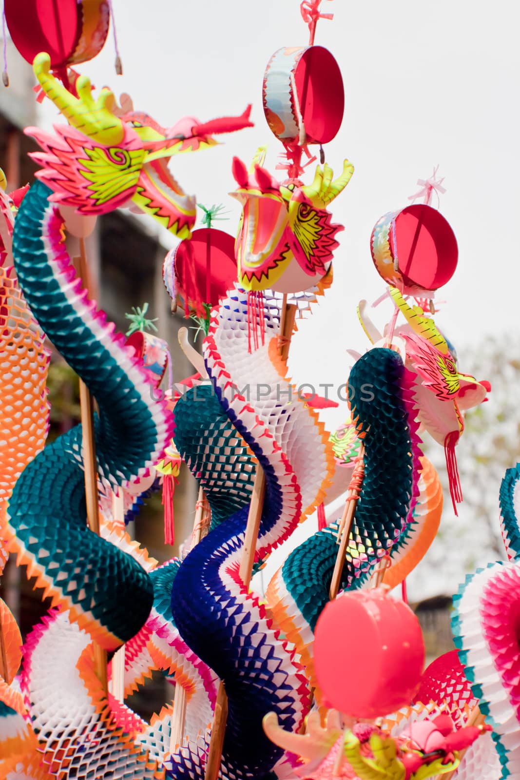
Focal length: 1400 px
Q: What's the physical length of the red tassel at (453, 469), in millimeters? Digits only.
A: 79
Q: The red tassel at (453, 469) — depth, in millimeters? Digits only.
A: 1312
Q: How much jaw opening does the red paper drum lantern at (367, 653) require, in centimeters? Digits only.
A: 8.5
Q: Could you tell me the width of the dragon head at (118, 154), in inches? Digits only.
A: 3.3
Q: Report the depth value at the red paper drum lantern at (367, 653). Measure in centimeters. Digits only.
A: 93.1
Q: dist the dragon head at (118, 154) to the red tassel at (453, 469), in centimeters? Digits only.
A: 45.9
